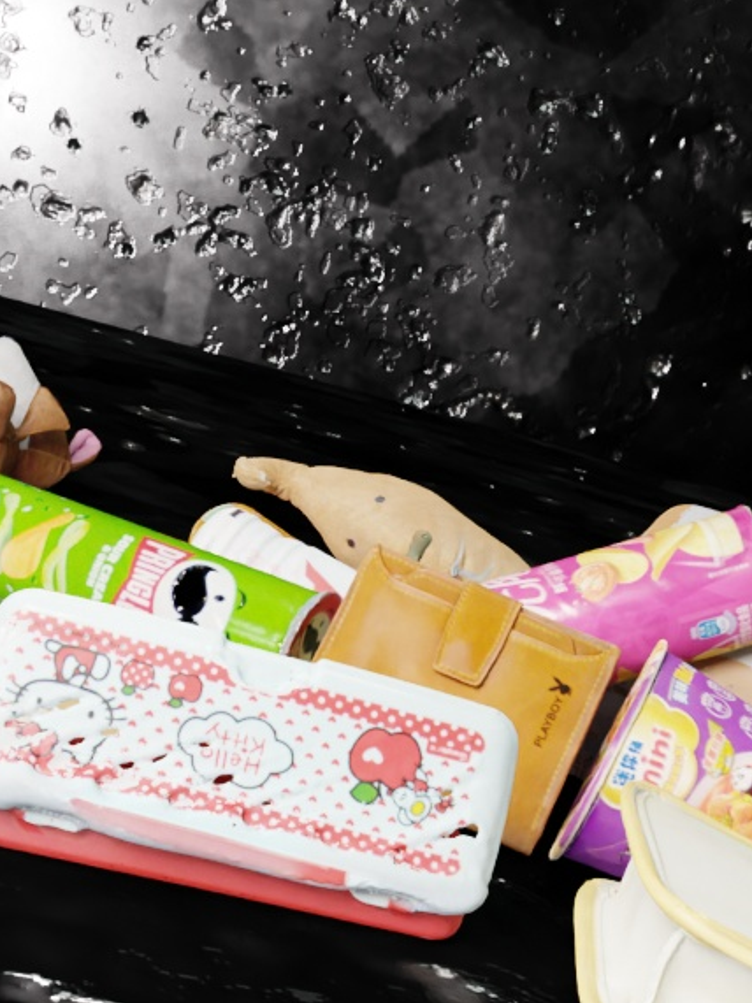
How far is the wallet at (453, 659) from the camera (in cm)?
75.3
